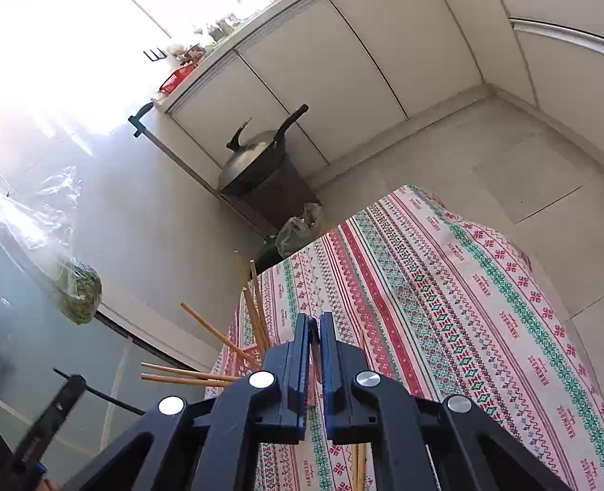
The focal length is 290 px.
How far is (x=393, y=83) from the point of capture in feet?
3.234

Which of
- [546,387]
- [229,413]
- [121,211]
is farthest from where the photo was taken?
[121,211]

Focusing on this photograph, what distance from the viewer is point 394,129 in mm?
1129

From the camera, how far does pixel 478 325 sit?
11.71 inches

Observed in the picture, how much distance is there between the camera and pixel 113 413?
0.371 m

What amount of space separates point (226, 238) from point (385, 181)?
652mm

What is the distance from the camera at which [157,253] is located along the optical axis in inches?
30.40

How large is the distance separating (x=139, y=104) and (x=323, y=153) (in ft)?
2.691

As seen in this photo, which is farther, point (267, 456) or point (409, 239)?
point (409, 239)

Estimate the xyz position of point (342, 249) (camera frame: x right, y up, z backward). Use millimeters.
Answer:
(75, -8, -545)

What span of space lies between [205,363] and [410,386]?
0.480 metres

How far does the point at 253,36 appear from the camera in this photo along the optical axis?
874 mm

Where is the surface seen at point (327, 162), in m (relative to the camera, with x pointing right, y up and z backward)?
(0.110, 0.368, -1.244)

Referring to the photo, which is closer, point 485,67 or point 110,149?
point 110,149

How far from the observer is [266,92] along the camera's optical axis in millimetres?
1032

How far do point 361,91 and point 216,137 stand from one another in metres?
0.638

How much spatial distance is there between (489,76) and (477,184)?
0.544m

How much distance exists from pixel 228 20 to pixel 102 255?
146.2 centimetres

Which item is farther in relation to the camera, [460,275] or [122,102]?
[122,102]

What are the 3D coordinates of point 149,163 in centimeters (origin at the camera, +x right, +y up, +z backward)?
(-53.6, 28.9, -89.3)

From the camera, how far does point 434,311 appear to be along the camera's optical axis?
351mm

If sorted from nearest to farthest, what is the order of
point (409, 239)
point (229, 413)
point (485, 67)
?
point (229, 413)
point (409, 239)
point (485, 67)

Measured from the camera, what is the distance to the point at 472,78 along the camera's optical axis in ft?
3.013
